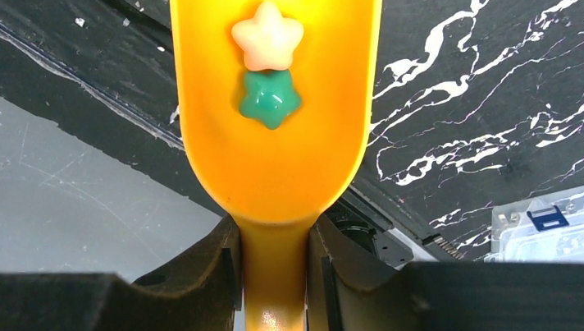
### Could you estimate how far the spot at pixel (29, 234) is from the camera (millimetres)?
386 millimetres

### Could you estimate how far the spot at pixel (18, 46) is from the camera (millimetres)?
232 millimetres

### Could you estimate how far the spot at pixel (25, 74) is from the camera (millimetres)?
248 millimetres

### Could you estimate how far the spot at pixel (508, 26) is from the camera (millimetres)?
243 millimetres

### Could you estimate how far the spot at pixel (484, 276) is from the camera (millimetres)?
34 millimetres

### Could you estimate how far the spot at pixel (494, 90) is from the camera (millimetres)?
280 millimetres

